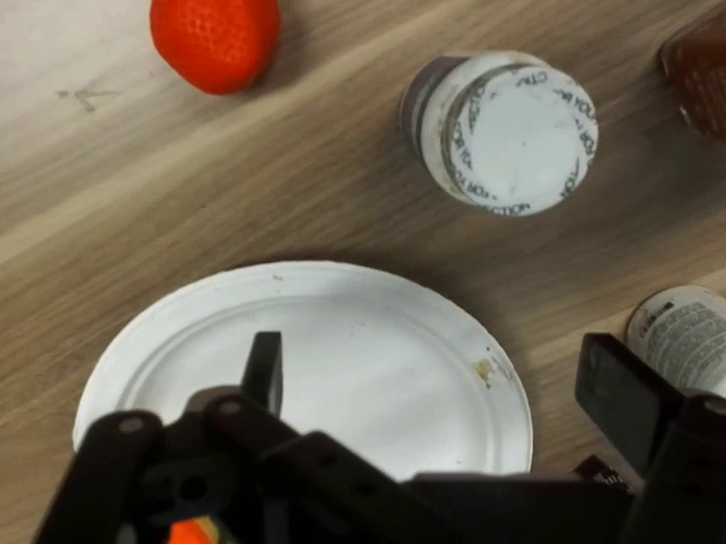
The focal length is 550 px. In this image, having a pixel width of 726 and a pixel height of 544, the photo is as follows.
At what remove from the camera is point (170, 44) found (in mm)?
178

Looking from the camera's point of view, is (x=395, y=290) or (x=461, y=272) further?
(x=461, y=272)

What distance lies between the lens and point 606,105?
0.232m

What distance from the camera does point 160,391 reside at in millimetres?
262

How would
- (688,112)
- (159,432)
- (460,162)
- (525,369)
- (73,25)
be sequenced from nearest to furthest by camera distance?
1. (159,432)
2. (460,162)
3. (73,25)
4. (688,112)
5. (525,369)

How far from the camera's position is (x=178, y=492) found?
0.110 m

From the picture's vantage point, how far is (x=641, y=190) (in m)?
0.246

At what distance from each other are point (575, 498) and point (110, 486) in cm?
7.6

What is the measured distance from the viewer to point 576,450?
0.973 ft

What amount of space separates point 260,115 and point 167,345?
0.108m

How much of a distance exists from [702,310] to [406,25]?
169 millimetres

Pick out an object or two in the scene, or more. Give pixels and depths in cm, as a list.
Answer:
- white plate (364, 363): 26.7 cm
- white bottle (703, 347): 22.5 cm

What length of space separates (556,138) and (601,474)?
20.1 cm

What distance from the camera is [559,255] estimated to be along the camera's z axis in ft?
0.837

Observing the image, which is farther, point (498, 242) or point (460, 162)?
point (498, 242)

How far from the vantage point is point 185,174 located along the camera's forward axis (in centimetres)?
23.1

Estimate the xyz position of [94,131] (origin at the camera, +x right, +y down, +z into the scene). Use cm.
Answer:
(-11.0, -5.8, 22.2)

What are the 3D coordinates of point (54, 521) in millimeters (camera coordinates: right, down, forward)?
(-47, 38, 81)
